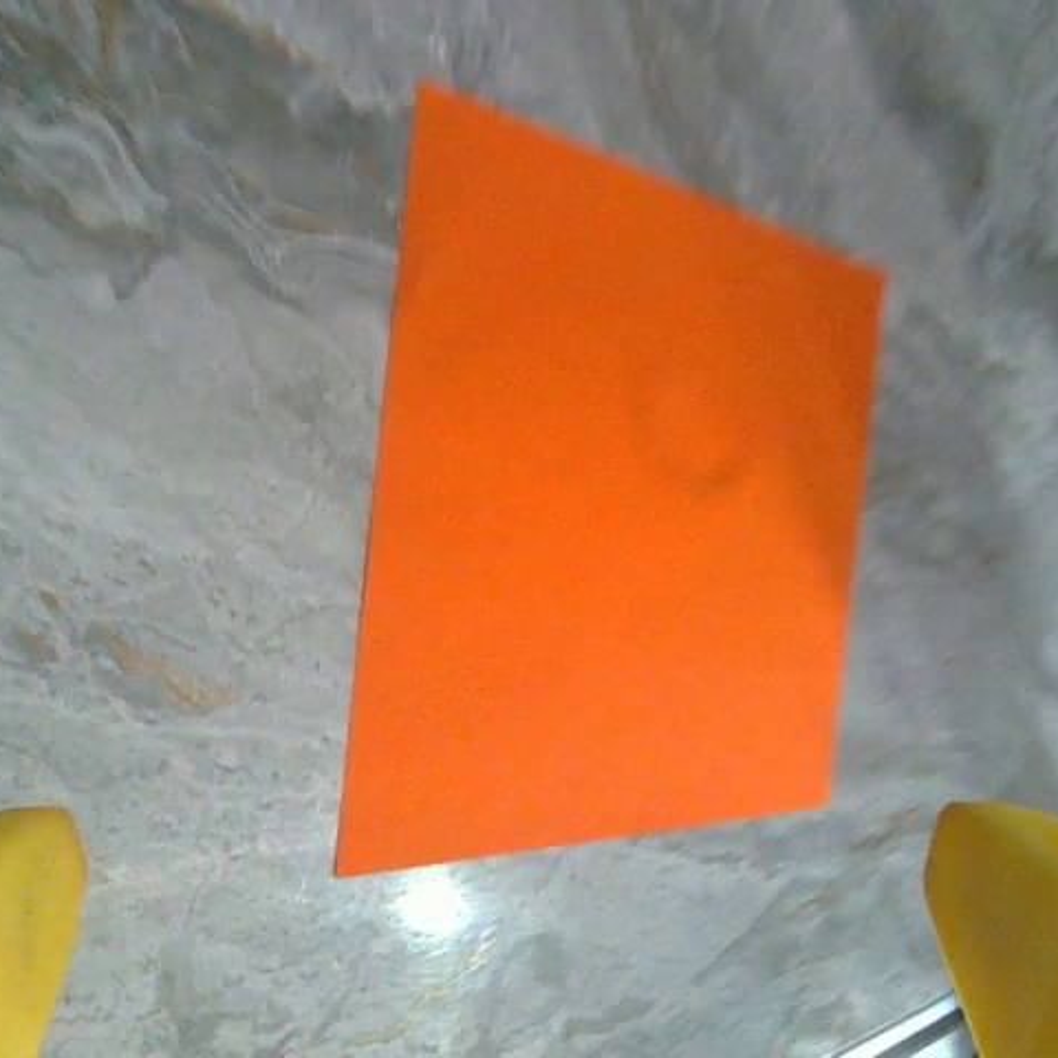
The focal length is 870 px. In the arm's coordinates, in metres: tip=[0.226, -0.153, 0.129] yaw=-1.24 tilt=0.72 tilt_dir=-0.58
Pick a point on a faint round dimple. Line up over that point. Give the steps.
Faint round dimple: at (688, 441)
Where the gripper would land: (203, 679)
Offset right in the image ≈ 0.147 m
Offset up in the image ≈ 0.056 m
Image right, in the arm's axes = (cos(yaw), sin(yaw)) = (cos(-1.24), sin(-1.24)) = (0.325, -0.946)
Image up, in the arm's axes = (-sin(yaw), cos(yaw)) = (0.946, 0.325)
Move = offset right · image right + offset up · image up = 0.147 · (0.325, -0.946) + 0.056 · (0.946, 0.325) = (0.101, -0.121) m
New position = tip + move = (0.226, -0.153) + (0.101, -0.121) = (0.327, -0.274) m
Length of the move = √(0.101² + (-0.121)²) = 0.158 m
Lined up before the move (within 0.02 m)? 0.158 ≥ 0.02, so no
